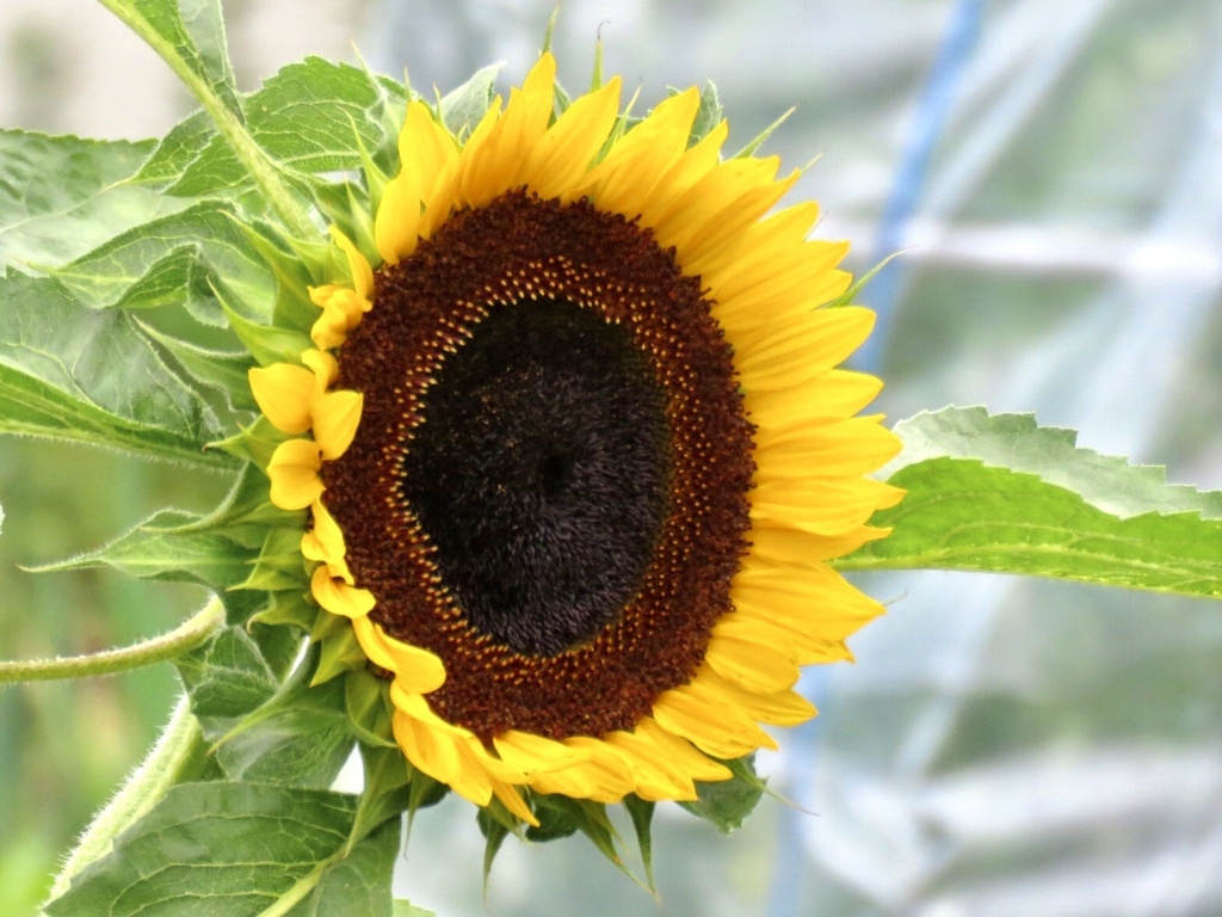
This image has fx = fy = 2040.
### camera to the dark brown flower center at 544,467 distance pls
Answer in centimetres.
51.7 cm

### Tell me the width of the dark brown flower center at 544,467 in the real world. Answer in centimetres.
14.0 cm

